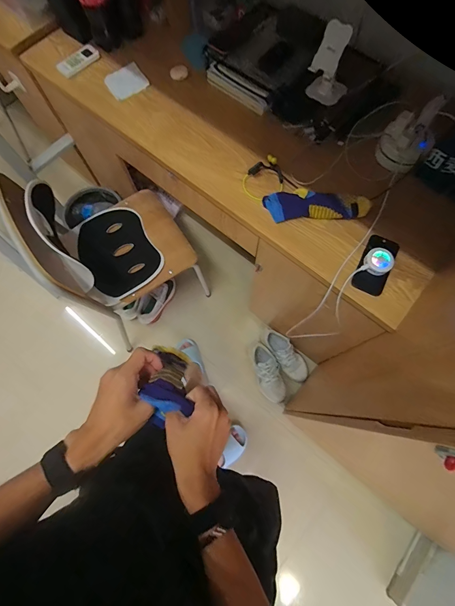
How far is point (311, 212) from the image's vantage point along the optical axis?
2.470 feet

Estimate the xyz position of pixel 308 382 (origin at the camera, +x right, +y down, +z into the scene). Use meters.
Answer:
(0.317, 0.312, 1.215)

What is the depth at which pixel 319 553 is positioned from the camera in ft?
4.400

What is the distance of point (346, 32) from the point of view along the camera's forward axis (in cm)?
64.8

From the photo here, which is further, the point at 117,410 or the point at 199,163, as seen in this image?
the point at 199,163

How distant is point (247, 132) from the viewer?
86.4 cm

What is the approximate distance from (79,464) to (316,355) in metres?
1.041

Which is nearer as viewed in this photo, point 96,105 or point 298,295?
point 96,105

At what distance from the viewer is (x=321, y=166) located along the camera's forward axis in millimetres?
832

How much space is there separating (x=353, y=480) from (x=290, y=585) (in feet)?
1.805

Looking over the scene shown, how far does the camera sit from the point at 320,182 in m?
0.769

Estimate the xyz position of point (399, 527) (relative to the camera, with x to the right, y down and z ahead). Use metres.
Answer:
(0.634, 0.830, 1.144)

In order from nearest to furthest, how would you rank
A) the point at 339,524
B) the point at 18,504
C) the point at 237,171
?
the point at 18,504 → the point at 237,171 → the point at 339,524

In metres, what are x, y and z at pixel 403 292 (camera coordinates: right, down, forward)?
(0.400, -0.024, 0.702)

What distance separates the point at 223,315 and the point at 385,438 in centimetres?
86.4

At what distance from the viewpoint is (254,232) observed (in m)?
0.843

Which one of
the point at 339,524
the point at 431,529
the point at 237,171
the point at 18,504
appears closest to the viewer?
the point at 18,504

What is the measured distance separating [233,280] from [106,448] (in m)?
1.154

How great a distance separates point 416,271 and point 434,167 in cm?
26.4

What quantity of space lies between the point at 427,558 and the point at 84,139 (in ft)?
6.625

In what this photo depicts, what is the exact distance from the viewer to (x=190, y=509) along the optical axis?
13.95 inches

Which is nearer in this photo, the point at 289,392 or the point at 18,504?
the point at 18,504

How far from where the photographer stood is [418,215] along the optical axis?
2.680ft
